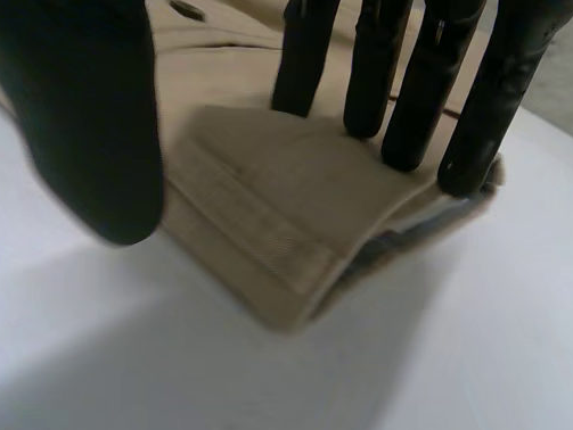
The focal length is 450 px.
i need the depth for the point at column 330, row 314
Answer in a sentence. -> The distance between the lens and the point at column 330, row 314 is 14 centimetres.
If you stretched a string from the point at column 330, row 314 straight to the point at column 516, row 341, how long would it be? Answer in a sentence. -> The distance separating the point at column 330, row 314 and the point at column 516, row 341 is roughly 7 centimetres.
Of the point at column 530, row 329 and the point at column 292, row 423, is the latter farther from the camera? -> no
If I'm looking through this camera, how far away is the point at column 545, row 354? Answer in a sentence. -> The camera sees the point at column 545, row 354 at a depth of 15 centimetres.
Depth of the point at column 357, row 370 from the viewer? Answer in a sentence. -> From the viewpoint of this photo, the point at column 357, row 370 is 12 centimetres away.
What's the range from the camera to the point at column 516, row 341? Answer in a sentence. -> The point at column 516, row 341 has a depth from the camera of 15 centimetres.
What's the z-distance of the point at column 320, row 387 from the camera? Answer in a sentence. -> The distance from the camera to the point at column 320, row 387 comes out to 12 centimetres.
